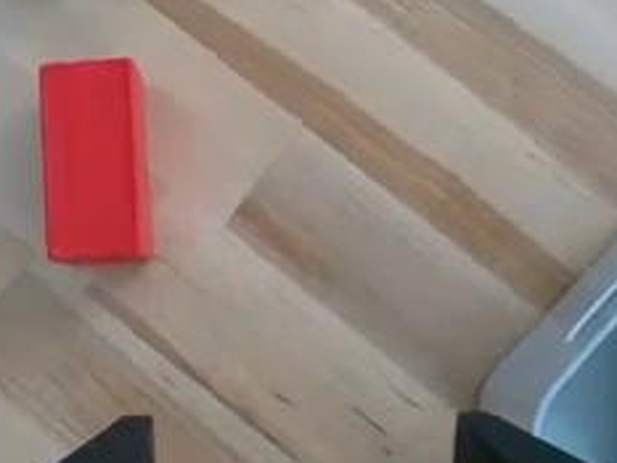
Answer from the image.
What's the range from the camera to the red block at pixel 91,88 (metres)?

Looks like 0.261 metres.

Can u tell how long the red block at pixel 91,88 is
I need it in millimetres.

Best guess, 61 millimetres.

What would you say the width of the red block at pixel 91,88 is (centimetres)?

Probably around 3.1 centimetres.

